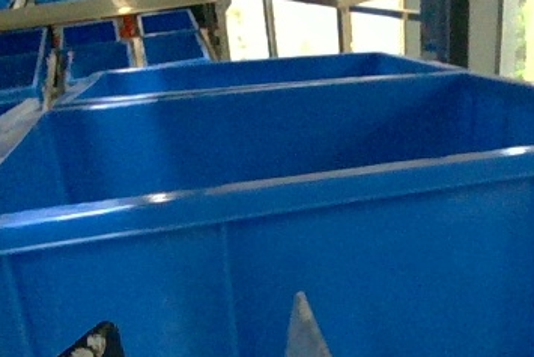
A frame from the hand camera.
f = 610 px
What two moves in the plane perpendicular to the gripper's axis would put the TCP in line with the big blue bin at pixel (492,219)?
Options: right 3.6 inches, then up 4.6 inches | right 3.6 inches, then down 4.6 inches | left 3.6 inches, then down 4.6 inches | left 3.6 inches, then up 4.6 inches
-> right 3.6 inches, then down 4.6 inches
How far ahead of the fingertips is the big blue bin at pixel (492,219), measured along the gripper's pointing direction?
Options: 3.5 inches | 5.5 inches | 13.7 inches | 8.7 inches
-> 8.7 inches
